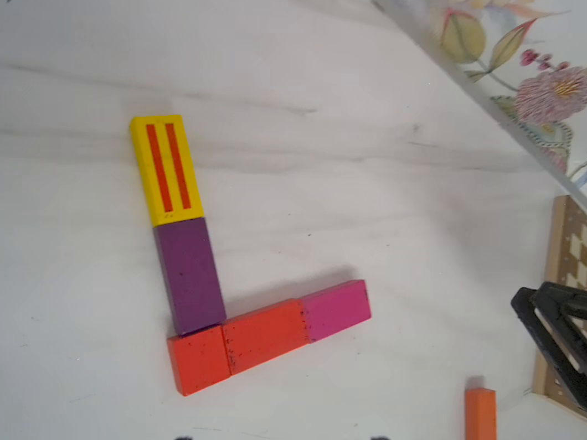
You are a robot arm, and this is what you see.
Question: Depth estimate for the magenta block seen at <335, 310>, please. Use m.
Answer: Approx. 0.266 meters.

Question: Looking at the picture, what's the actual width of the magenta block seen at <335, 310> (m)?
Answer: Approx. 0.031 meters.

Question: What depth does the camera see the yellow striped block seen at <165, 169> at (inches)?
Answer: Approx. 8.3 inches.

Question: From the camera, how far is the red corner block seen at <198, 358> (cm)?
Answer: Approx. 21.2 centimeters.

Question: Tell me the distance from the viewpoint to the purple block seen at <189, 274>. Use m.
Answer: Approx. 0.214 meters.

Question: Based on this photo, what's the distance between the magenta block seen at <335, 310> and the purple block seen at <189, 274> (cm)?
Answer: Approx. 10.9 centimeters.

